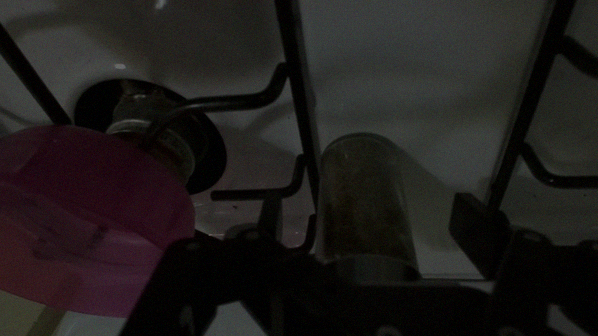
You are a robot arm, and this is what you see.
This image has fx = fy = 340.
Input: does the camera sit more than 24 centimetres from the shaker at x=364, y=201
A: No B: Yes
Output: A
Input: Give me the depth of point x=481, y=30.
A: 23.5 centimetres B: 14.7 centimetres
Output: B
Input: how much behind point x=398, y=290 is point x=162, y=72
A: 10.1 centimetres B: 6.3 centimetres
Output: A
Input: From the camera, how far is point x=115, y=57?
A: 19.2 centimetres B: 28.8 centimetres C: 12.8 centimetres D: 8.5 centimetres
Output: A
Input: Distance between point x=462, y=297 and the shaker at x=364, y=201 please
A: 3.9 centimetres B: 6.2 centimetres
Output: B
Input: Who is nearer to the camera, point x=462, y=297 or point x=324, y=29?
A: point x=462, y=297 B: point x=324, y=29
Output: A
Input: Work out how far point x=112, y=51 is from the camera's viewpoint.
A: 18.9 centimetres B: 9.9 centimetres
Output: A
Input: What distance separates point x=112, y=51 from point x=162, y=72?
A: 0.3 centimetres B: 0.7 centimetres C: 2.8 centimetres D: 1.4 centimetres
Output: C
